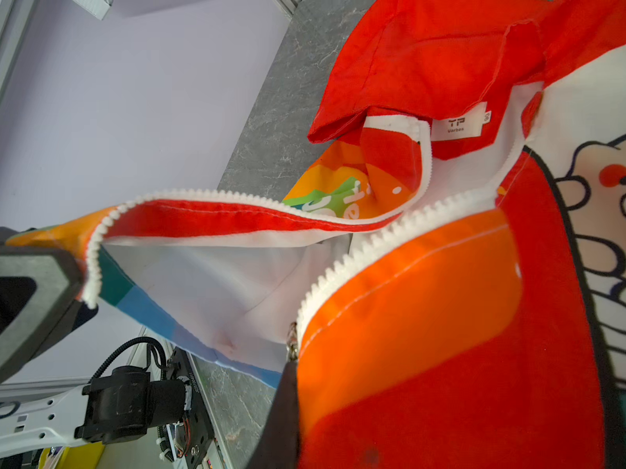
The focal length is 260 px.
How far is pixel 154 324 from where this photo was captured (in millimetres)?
138

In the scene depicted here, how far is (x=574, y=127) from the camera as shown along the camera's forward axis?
7.24 inches

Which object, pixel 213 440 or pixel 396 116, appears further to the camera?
pixel 213 440

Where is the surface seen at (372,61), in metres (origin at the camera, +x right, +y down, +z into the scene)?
(0.069, -0.189, 0.305)

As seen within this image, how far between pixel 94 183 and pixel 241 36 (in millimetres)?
446

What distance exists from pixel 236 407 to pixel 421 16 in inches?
20.99

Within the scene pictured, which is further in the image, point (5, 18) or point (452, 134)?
point (5, 18)

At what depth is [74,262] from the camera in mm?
104

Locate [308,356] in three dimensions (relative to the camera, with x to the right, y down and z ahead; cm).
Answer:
(-0.2, 3.7, 8.6)

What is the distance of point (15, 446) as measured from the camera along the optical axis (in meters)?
0.305

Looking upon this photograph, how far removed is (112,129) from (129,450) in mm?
641

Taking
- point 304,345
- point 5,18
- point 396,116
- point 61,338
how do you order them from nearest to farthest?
1. point 304,345
2. point 61,338
3. point 396,116
4. point 5,18

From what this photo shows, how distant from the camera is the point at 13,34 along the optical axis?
38.1cm

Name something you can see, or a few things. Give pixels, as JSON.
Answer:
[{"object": "metal slider", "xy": [291, 343]}]

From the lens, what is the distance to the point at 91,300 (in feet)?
0.352

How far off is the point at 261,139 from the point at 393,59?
314 mm

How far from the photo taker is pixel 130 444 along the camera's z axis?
1.872ft

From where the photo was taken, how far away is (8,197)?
0.458m
